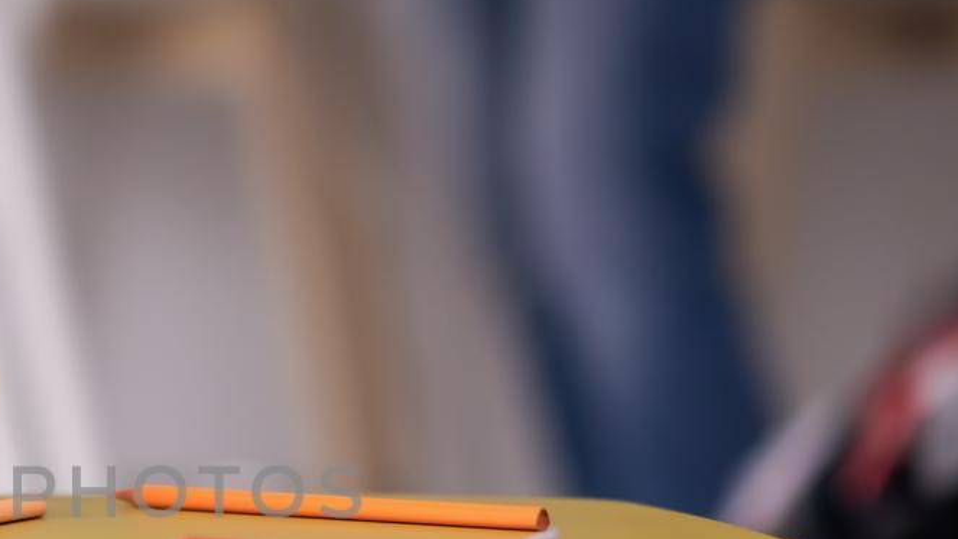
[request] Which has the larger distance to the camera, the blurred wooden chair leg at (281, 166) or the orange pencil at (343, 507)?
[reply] The blurred wooden chair leg
